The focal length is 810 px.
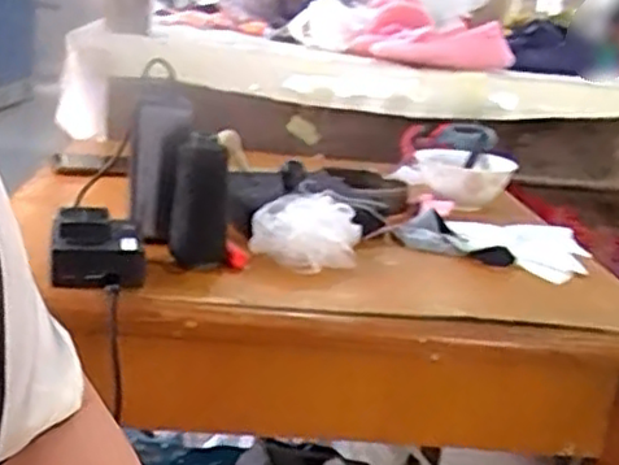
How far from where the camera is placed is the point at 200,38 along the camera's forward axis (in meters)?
1.68

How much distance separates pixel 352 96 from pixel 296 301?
2.143ft

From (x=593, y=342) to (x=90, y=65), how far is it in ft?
2.75

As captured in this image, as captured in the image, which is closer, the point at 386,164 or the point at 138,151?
the point at 138,151

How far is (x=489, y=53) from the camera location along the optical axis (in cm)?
127.2

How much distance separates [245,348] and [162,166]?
18.9 cm

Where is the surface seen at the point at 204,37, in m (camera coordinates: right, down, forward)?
(-0.218, -0.405, 1.677)

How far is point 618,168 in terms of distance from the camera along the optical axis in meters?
1.33

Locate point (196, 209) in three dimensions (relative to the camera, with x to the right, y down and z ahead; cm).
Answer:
(-9.4, -1.9, 67.4)

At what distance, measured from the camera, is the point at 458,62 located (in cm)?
126.3

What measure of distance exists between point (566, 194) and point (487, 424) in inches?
30.83

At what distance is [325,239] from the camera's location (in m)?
0.69

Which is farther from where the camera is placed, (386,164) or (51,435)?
(386,164)

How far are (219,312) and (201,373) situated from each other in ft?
0.24

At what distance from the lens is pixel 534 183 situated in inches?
50.13

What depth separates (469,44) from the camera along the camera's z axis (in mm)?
1285

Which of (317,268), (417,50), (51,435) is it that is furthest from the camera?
(417,50)

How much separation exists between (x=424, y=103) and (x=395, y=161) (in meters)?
0.10

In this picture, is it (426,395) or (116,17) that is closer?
(426,395)

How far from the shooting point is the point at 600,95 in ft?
4.29

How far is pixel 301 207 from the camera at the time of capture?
730 millimetres

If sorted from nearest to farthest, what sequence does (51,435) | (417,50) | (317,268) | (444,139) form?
(51,435) < (317,268) < (444,139) < (417,50)

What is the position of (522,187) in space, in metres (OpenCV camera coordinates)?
(0.341, -0.072, 1.299)
